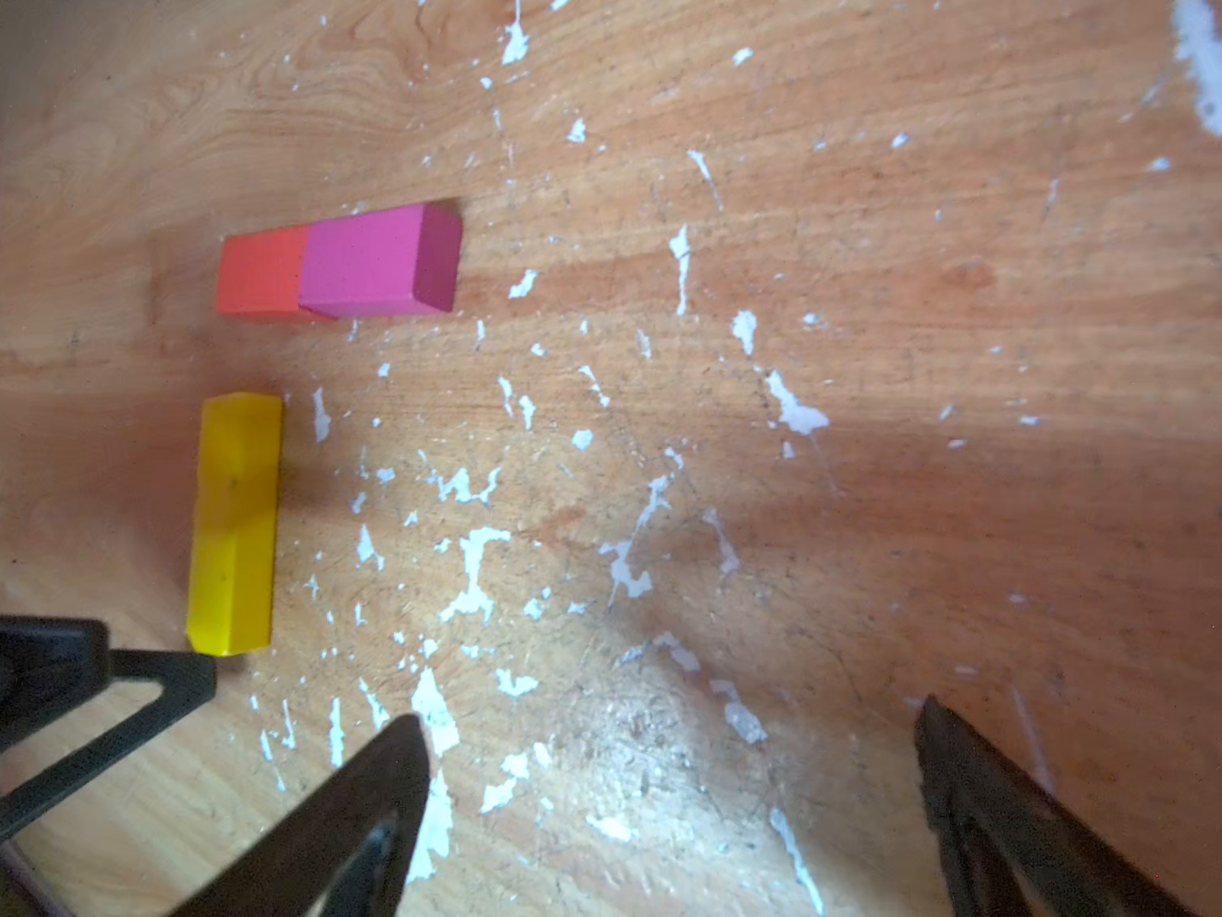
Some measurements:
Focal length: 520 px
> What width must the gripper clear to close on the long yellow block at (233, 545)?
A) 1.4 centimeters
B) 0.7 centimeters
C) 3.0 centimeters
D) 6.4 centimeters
C
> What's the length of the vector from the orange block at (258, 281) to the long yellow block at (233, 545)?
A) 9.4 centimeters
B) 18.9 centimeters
A
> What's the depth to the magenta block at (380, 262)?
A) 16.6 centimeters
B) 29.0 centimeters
A
